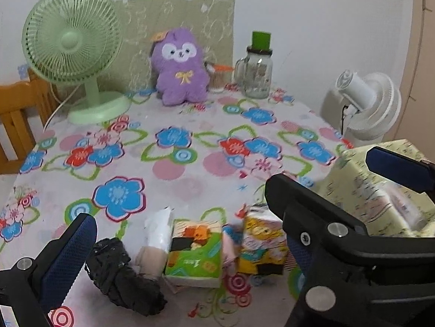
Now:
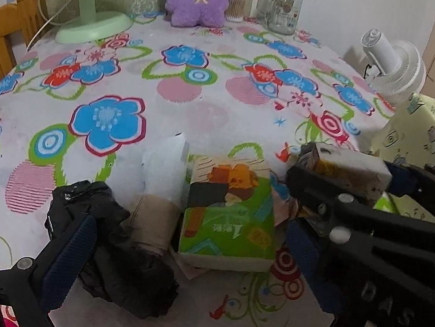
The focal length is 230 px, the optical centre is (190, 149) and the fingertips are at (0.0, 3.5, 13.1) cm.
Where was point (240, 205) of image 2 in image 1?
[200, 249]
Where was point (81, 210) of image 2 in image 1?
[104, 258]
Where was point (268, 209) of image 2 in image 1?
[216, 250]
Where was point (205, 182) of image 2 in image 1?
[180, 237]
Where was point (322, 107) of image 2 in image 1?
[281, 168]
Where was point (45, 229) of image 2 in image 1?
[86, 273]
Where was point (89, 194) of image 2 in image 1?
[109, 247]
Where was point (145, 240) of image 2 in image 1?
[147, 272]
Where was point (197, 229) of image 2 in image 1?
[175, 262]
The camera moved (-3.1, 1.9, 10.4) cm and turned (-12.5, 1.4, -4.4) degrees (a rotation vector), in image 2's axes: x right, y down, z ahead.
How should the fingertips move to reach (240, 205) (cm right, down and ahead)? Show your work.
Match in image 1: (200, 249)
Lens distortion: too large to triangulate
Depth by eye ≈ 12.7 cm
Right of the camera ≈ 2.9 cm
Down from the camera ≈ 3.2 cm
Offset = (right, down, depth) - fingertips = (2.9, 3.2, 12.7) - (0.0, 3.5, 13.1) = (2.9, -0.3, -0.4) cm
If I closed now, would that point be between the fingertips? maybe
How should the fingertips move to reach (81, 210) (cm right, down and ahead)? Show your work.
Match in image 1: (104, 258)
Lens distortion: too large to triangulate
Depth by eye ≈ 11.7 cm
Right of the camera ≈ -6.2 cm
Down from the camera ≈ 3.5 cm
Offset = (right, down, depth) - fingertips = (-6.2, 3.5, 11.7) - (0.0, 3.5, 13.1) = (-6.2, 0.0, -1.4) cm
If I closed now, would that point be between the fingertips? no
